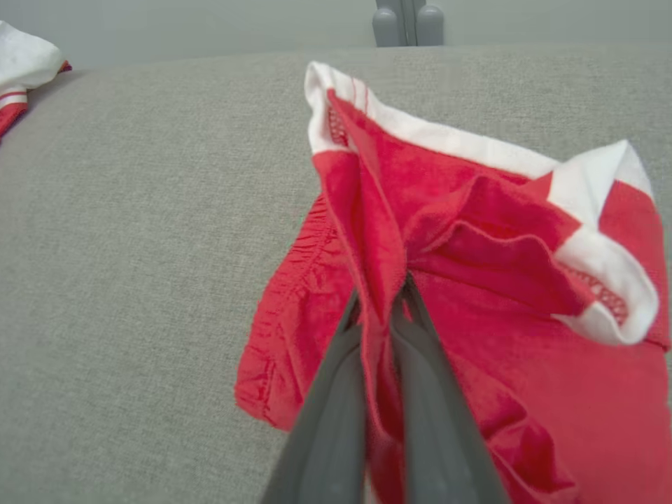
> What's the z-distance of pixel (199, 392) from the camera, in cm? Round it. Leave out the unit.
19
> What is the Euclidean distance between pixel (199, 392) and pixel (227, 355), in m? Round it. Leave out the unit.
0.02
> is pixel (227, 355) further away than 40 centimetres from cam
No.
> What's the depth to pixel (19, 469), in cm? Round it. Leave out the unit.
20
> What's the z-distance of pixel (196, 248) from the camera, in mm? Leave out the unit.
225
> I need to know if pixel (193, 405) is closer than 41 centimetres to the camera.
Yes.
